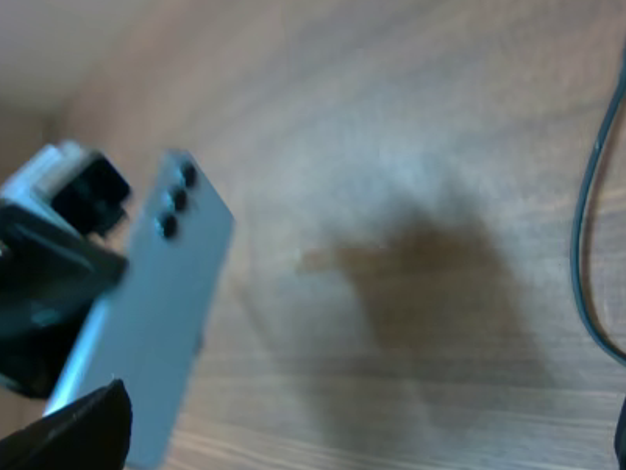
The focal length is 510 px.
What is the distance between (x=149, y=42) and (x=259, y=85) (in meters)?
0.277

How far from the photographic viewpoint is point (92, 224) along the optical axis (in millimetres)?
314

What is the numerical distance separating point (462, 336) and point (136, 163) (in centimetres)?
49.0

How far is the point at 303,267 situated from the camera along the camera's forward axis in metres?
0.383

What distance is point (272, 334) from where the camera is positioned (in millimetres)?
403

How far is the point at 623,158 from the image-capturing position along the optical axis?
8.64 inches

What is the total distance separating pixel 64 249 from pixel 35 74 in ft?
2.454

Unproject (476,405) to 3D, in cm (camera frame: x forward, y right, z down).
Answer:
(26.4, 8.8, 9.1)

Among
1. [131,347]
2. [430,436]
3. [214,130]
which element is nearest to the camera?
[131,347]

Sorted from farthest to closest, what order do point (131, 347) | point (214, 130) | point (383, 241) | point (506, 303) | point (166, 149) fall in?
point (166, 149)
point (214, 130)
point (383, 241)
point (506, 303)
point (131, 347)

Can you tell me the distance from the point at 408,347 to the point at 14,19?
706 mm

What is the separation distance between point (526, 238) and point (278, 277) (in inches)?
8.17

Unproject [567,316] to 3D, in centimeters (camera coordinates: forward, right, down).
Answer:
(23.2, 12.3, 4.0)

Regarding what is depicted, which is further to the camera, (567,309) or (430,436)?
(430,436)

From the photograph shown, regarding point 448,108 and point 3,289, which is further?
point 448,108

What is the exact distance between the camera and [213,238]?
281 mm

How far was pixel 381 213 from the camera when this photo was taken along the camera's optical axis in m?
0.331

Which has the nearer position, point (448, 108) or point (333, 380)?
point (448, 108)

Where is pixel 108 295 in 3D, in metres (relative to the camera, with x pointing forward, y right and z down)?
(0.223, -0.084, 0.025)

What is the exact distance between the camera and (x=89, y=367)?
210mm

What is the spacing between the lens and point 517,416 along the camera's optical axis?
0.246 meters

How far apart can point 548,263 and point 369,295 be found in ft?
0.402

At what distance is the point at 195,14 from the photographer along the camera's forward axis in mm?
572
